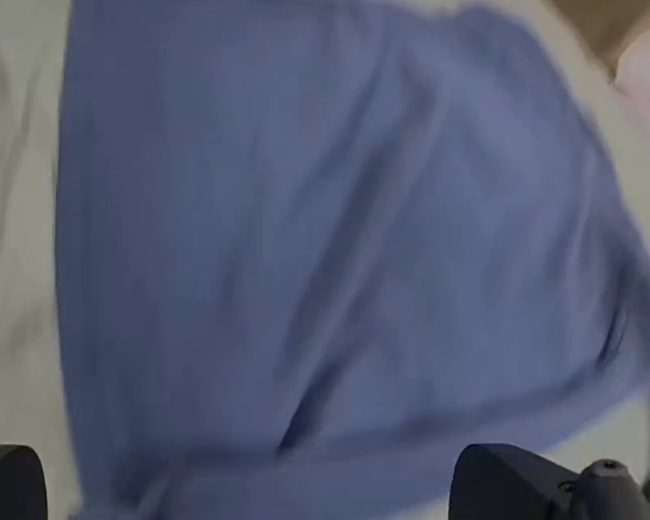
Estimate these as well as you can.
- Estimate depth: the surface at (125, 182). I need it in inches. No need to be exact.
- 10 inches
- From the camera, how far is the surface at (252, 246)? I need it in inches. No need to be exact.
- 11 inches
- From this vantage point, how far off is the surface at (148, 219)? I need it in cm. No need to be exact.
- 25 centimetres
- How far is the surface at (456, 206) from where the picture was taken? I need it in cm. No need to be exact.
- 37 centimetres
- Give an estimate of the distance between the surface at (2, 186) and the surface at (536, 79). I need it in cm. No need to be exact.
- 62 centimetres
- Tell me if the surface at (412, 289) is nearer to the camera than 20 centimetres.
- Nope
